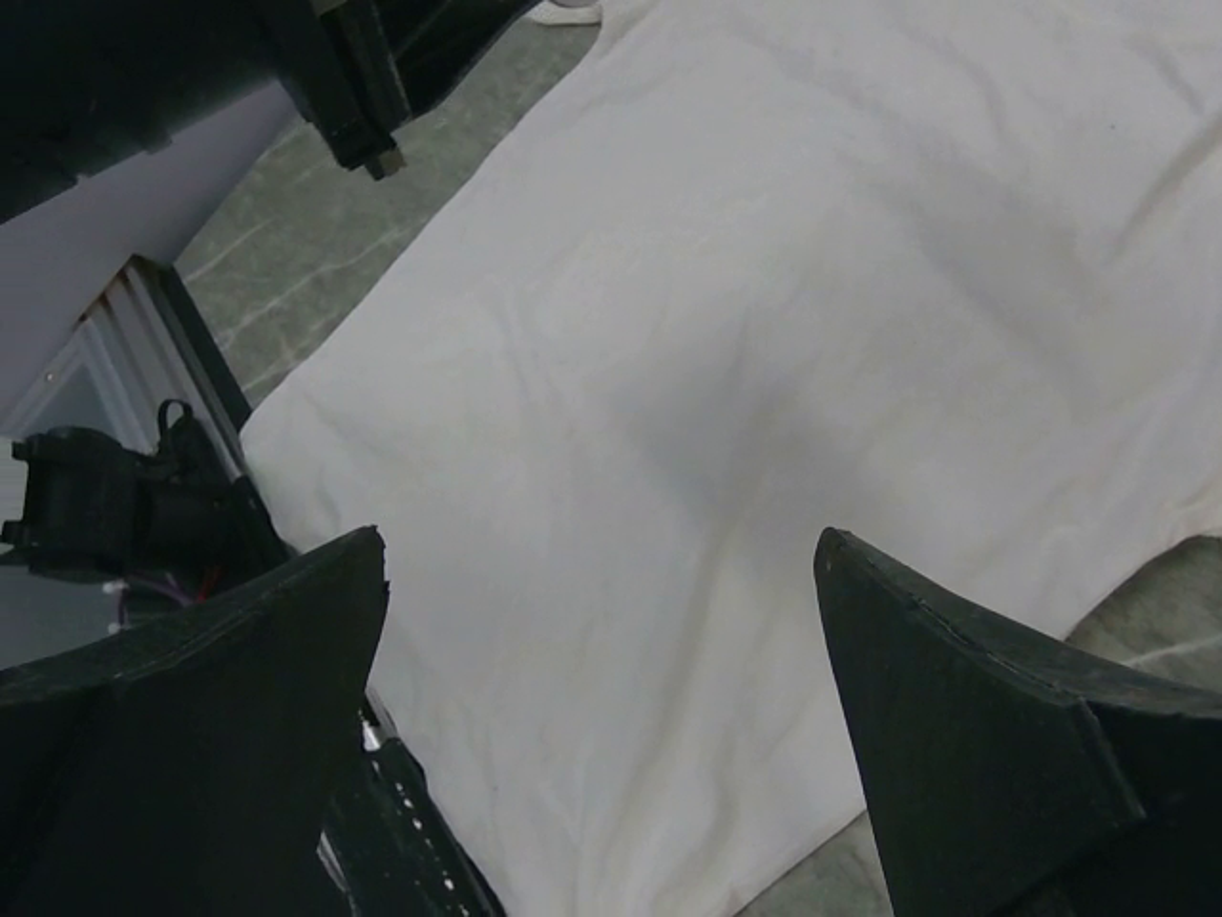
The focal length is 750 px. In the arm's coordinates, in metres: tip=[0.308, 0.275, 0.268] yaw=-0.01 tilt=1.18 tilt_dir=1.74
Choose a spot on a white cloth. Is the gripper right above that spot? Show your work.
White cloth: at (863, 266)
Spot straight below the gripper: (826, 615)
Offset right in the image ≈ 0.032 m
Offset up in the image ≈ 0.181 m
Image right, in the arm's axes = (cos(yaw), sin(yaw)) = (cos(-0.01), sin(-0.01)) = (1.000, -0.010)
Image up, in the arm's axes = (-sin(yaw), cos(yaw)) = (0.010, 1.000)
Move = offset right × image right + offset up × image up = 0.032 × (1.000, -0.010) + 0.181 × (0.010, 1.000) = (0.034, 0.181) m
Target = tip + move = (0.308, 0.275) + (0.034, 0.181) = (0.342, 0.456) m
Distance to move = √(0.034² + 0.181²) = 0.184 m
Lined up (within 0.02 m)? 0.184 ≥ 0.02, so no
